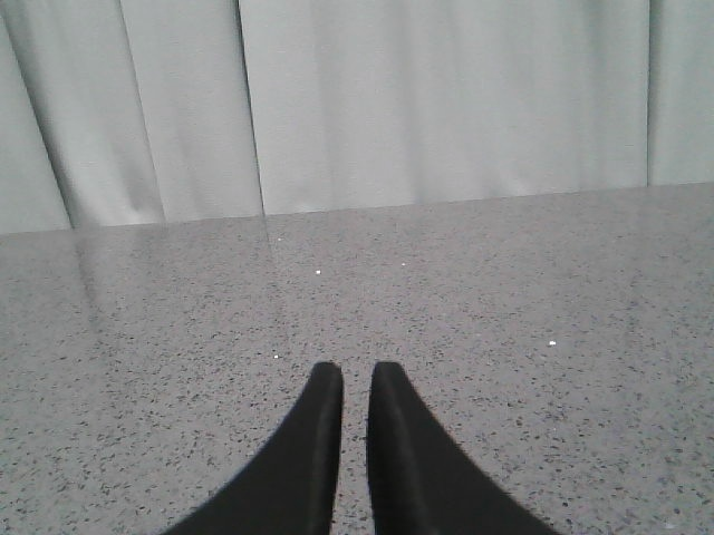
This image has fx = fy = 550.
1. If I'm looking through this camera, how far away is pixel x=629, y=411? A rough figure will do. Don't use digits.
Twenty-six centimetres
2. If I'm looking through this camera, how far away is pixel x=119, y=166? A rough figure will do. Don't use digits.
Sixty-two centimetres
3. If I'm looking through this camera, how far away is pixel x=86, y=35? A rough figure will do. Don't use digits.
Fifty-seven centimetres
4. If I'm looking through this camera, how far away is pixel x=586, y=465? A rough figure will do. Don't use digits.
Twenty-three centimetres
